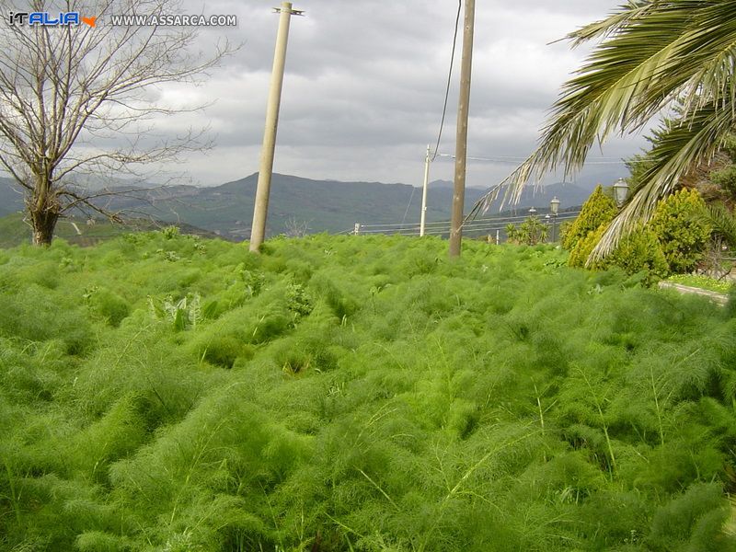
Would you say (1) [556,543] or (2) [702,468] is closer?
(1) [556,543]

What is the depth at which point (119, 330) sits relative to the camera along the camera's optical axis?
5.10 metres

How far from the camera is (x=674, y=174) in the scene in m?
5.61

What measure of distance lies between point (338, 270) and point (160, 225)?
5104mm

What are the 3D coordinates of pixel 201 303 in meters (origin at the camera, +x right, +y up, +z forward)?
(-1.66, -0.27, 6.71)

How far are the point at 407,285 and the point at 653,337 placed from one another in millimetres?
3168

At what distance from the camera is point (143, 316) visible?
229 inches

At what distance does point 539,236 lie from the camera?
24766 millimetres

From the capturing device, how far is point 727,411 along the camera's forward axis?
14.6 ft

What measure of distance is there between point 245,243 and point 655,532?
444 inches

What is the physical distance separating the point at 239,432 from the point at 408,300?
3609 millimetres

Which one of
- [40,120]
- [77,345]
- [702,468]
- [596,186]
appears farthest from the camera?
[596,186]

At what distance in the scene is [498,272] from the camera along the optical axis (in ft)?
29.8

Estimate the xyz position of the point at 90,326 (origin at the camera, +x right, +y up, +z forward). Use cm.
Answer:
(-229, -41, 555)

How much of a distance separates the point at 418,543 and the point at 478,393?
1.70 metres

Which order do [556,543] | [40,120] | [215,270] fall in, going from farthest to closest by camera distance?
[40,120], [215,270], [556,543]

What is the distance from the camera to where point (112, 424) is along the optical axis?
334cm

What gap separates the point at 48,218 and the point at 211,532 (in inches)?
430

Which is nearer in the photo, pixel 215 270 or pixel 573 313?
pixel 573 313

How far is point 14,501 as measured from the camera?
2875 mm

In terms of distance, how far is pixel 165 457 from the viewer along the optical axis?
9.90ft

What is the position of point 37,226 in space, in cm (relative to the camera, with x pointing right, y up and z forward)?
(-594, 88, 1208)

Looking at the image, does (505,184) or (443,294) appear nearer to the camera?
(505,184)
